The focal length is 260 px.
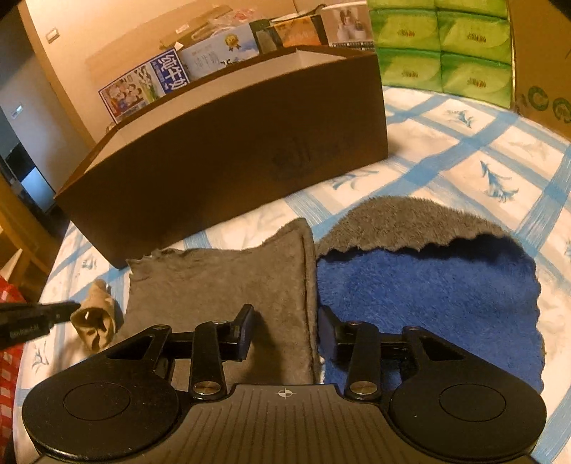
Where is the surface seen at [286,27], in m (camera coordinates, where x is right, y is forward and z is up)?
(0.001, 0.508, 0.558)

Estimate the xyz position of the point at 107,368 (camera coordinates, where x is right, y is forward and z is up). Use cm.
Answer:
(-4.9, 5.5, -3.3)

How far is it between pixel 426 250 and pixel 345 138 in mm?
154

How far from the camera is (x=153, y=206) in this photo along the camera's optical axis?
234 mm

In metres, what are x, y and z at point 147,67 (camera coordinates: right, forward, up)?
(-0.432, 0.609, 0.560)

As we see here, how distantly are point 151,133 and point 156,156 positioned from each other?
0.022 m

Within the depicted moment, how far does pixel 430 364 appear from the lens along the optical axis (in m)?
0.062

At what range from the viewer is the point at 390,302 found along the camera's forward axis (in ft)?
0.411

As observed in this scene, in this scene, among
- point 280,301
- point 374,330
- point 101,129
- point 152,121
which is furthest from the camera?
point 101,129

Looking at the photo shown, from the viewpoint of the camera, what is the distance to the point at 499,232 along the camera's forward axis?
10.4cm

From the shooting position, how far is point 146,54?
3.436 feet

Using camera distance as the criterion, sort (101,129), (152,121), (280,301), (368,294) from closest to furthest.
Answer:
1. (368,294)
2. (280,301)
3. (152,121)
4. (101,129)

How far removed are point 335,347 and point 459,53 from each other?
49.1cm

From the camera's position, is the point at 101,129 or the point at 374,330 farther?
the point at 101,129

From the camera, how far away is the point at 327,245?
168 millimetres

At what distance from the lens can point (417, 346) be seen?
0.074 meters

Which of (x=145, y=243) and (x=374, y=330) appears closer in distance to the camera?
(x=374, y=330)

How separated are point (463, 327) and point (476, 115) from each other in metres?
0.343

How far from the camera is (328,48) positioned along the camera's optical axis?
266 mm

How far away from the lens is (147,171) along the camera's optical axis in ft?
0.682

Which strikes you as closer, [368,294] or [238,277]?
[368,294]

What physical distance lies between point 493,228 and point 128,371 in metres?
0.163

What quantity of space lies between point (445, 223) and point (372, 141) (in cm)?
15.6
